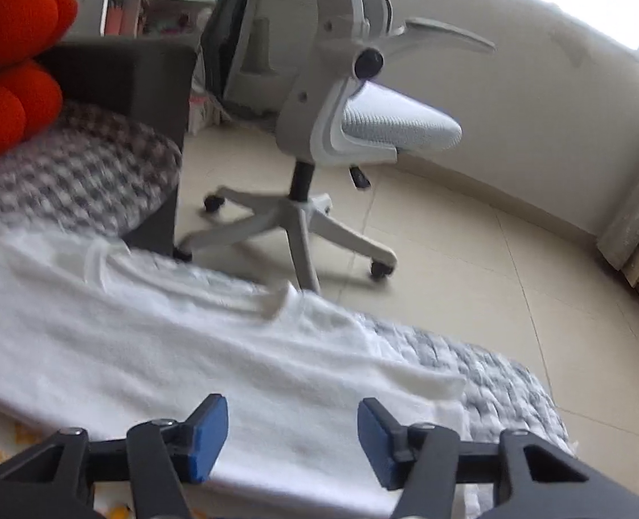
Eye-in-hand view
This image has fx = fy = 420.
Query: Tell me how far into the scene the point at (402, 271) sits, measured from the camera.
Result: 123 cm.
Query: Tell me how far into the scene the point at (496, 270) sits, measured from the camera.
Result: 143 cm.
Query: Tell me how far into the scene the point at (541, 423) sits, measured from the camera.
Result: 27 cm.
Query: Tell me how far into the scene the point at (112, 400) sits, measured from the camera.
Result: 19 cm.
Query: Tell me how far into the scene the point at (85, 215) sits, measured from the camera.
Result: 46 cm.
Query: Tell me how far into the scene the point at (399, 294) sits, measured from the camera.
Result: 113 cm.
